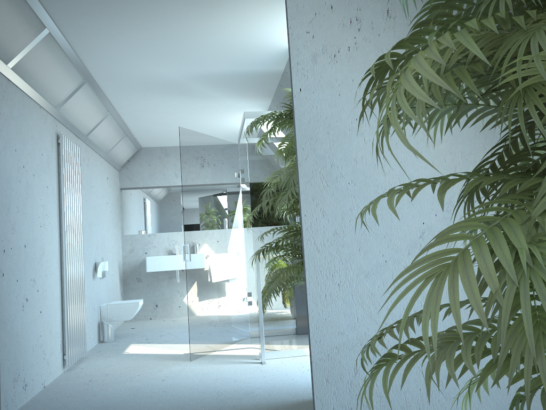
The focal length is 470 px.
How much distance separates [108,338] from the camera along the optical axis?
1689mm

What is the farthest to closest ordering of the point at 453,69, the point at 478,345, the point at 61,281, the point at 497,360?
the point at 61,281, the point at 497,360, the point at 453,69, the point at 478,345

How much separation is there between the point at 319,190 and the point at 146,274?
0.72 metres

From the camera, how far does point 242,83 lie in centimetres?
184

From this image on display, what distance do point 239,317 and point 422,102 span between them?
123 cm

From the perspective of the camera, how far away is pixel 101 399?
1666 millimetres

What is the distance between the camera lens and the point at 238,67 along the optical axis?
184 centimetres

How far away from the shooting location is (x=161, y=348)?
171 cm

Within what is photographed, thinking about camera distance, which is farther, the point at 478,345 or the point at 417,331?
the point at 417,331

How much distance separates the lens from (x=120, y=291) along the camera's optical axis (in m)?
1.71

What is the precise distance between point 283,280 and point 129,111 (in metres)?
0.86

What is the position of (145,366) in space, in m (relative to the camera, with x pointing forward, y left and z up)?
(1.70, 0.46, -0.58)

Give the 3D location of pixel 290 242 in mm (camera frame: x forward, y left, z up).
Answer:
(1803, -66, -143)

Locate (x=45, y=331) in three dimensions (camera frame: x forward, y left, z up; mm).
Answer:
(1663, 800, -445)

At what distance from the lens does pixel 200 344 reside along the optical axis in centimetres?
173

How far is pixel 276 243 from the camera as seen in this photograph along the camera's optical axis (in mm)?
1796

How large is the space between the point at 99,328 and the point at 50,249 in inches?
13.0

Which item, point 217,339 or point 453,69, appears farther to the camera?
point 217,339

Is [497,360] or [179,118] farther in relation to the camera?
[179,118]

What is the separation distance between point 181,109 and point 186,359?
36.4 inches

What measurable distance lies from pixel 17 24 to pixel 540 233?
1862 mm

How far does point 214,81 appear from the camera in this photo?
5.98 feet

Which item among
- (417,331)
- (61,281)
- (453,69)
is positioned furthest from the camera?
(417,331)
